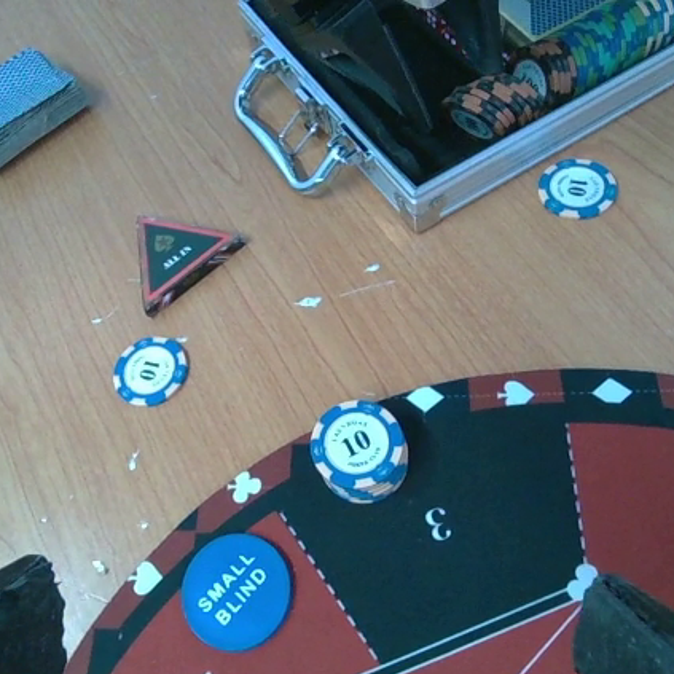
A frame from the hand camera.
- If the handle @ (268,64) were knocked directly away from the chip @ (150,370), would it slide toward the left or right edge of the picture?
- right
- Does nudging the handle @ (268,64) toward the right edge of the picture mean closing in on the chip @ (150,370) sideways?
- no
